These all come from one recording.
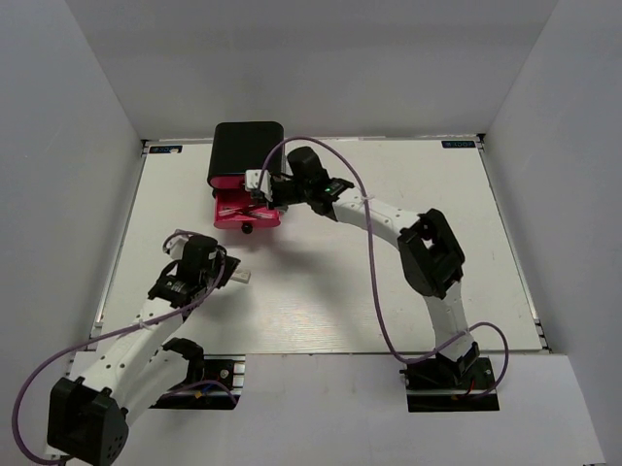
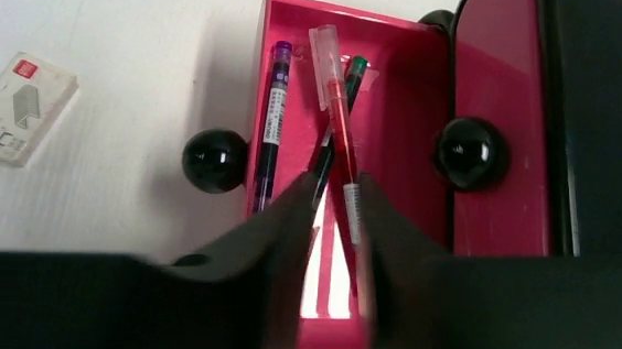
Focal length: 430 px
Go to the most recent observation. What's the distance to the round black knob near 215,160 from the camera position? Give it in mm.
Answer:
188 millimeters
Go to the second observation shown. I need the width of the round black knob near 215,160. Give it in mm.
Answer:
28 millimeters
